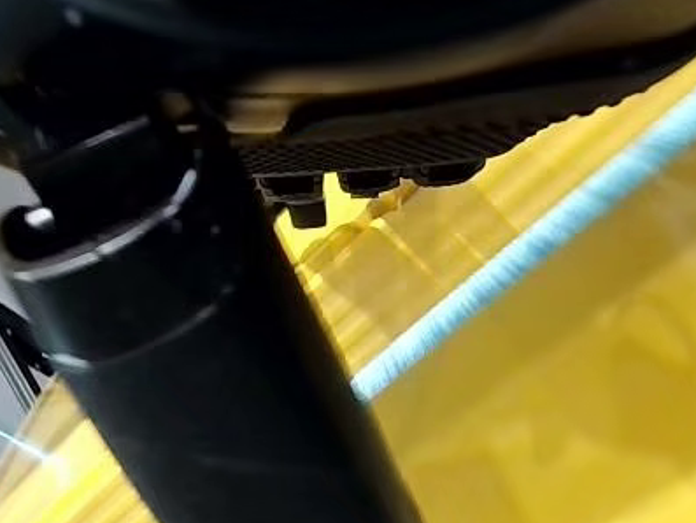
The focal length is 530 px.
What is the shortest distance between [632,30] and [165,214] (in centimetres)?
5.1

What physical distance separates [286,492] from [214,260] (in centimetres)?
2.9

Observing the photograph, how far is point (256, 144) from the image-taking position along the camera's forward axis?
0.068 metres

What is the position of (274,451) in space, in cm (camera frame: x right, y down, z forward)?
(-0.9, 2.2, 5.9)

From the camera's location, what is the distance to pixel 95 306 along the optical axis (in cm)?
5.0

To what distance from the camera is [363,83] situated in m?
0.056

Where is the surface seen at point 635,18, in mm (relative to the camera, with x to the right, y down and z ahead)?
(29, -24, 57)

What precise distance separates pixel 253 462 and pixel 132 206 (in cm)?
3.1

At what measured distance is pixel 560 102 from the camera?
0.068 metres

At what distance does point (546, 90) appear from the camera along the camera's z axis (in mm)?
64

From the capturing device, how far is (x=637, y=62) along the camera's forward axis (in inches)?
2.52

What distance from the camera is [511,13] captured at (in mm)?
50

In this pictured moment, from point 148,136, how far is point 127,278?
0.045 ft

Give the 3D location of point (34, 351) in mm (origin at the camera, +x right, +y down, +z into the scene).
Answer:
(-407, 117, 659)

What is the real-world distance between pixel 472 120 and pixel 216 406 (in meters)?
0.047

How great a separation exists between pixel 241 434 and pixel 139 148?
1.26 inches

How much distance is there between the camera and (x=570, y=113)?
73 mm

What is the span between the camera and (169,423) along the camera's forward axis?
0.056 m
